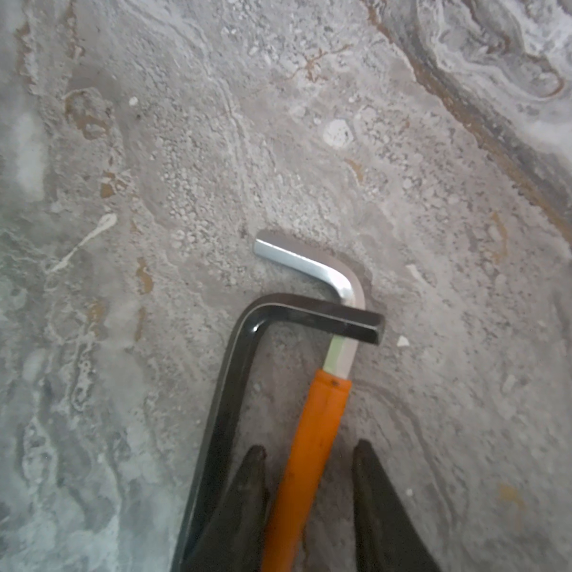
**If a cloth were dragged sideways across the view toward the left, which would be the final one it met, the orange-handled hex key at 328,396 or the black hex key at 234,371?**
The black hex key

**Suppose a calibration error shifted a marker from the orange-handled hex key at 328,396 to the black hex key at 234,371. In which direction is the shift, left or right?**
Left

